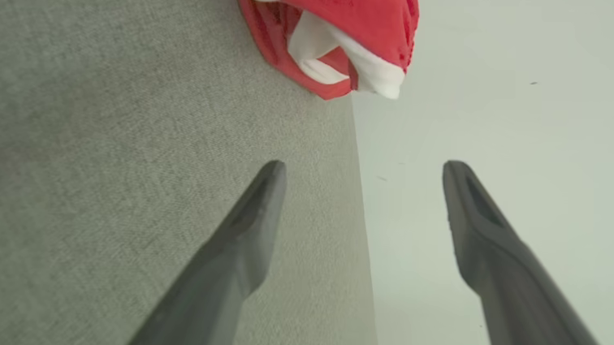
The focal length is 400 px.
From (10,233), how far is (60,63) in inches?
1.81

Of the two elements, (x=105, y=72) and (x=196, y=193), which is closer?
(x=105, y=72)

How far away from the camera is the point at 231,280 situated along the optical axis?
0.08m

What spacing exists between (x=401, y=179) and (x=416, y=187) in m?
0.03

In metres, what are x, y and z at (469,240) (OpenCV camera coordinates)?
(0.034, 0.015, 0.083)

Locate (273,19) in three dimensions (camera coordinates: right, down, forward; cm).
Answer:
(-1.6, -7.0, 17.9)

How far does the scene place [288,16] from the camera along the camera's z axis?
0.17 meters

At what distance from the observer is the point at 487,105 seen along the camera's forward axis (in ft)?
1.83

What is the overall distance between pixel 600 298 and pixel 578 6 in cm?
55.2

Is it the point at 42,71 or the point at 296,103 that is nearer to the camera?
the point at 42,71

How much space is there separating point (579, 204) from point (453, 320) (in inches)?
14.55

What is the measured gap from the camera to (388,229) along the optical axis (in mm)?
745

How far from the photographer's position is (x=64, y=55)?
11.5cm

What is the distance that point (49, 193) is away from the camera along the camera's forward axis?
0.12 metres

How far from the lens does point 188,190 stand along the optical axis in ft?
0.54

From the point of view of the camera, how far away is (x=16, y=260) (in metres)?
0.11

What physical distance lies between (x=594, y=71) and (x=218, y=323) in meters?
0.60

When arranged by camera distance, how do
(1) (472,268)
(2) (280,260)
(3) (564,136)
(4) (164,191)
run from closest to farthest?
(1) (472,268) → (4) (164,191) → (2) (280,260) → (3) (564,136)

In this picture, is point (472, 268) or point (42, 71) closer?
point (472, 268)

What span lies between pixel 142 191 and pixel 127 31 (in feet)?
0.18

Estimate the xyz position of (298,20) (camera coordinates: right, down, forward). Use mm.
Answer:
(-4, -64, 163)

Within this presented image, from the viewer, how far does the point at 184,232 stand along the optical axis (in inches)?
6.58

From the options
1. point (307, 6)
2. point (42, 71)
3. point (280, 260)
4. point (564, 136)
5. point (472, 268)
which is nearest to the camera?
point (472, 268)
